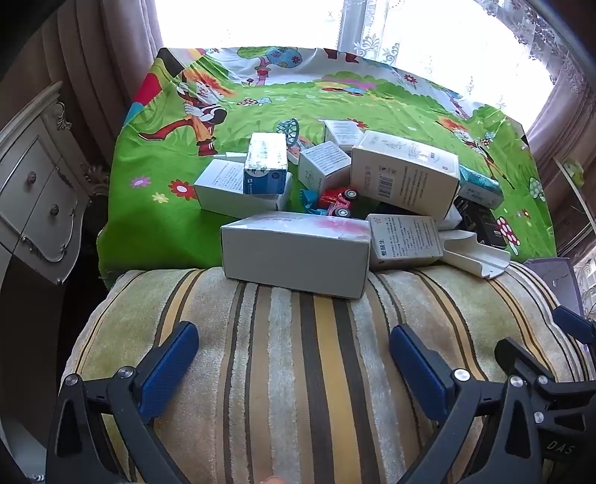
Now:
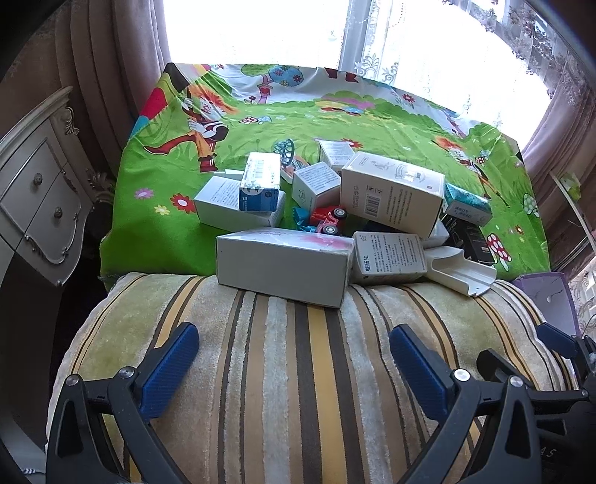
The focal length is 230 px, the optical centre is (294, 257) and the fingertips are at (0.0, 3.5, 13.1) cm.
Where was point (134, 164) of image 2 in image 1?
[129, 151]
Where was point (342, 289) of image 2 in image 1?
[363, 278]
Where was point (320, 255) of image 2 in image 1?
[338, 243]
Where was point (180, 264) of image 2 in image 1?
[182, 255]
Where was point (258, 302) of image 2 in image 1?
[260, 295]
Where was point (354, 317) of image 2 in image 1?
[364, 308]
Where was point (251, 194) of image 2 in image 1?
[256, 176]
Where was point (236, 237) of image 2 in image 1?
[242, 226]
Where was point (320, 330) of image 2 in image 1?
[329, 324]
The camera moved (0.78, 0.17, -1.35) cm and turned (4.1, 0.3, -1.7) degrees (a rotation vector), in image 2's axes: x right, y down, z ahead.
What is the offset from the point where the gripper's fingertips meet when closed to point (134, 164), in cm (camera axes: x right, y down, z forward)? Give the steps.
Same point in image 1: (129, 151)
Lens distortion: too large to triangulate
Estimated depth ≈ 22.1 cm
Right of the camera ≈ -20.1 cm
Down from the camera ≈ -11.8 cm
Offset = (right, down, depth) - fingertips = (-20.1, -11.8, 22.1) - (0.0, 3.5, 13.1) = (-20.1, -15.3, 9.0) cm
Would closing now pinch that exact spot? no
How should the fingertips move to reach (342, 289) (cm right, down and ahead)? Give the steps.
Same point in image 1: (363, 278)
Lens distortion: too large to triangulate
Estimated depth ≈ 13.1 cm
Right of the camera = (x - centre x) * depth / focal length = (342 - 294) * 13.1 / 230 = 2.7 cm
Down from the camera = (y - centre y) * depth / focal length = (289 - 257) * 13.1 / 230 = 1.8 cm
Offset = (right, down, depth) - fingertips = (2.7, 1.8, 13.1) - (0.0, 3.5, 13.1) = (2.7, -1.7, 0.0) cm
Would closing now pinch that exact spot? maybe
